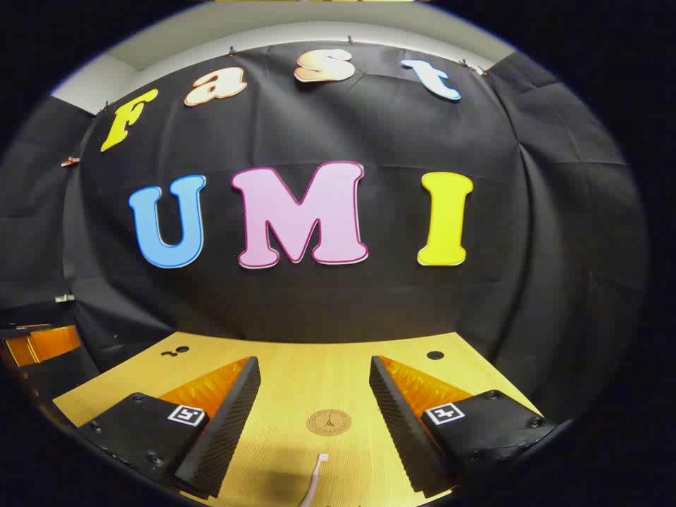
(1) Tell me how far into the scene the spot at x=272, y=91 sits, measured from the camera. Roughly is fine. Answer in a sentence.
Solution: The z-distance from the camera to the spot at x=272, y=91 is 19 in.
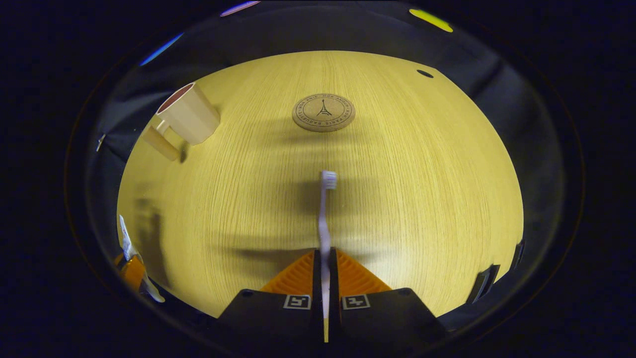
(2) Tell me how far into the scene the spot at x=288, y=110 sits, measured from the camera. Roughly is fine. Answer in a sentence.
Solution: The z-distance from the camera to the spot at x=288, y=110 is 9 in.
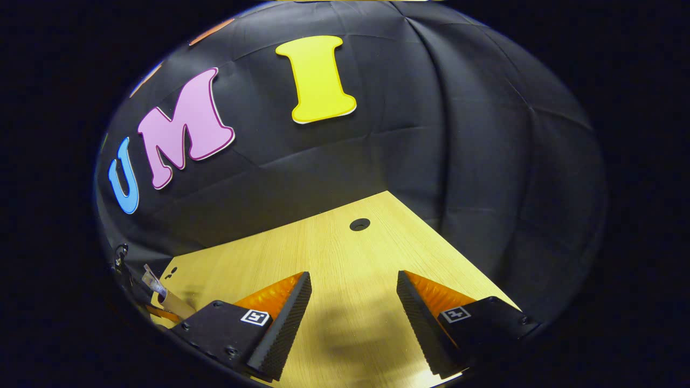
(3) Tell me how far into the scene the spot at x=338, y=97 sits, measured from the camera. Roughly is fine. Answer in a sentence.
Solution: The z-distance from the camera to the spot at x=338, y=97 is 15 in.
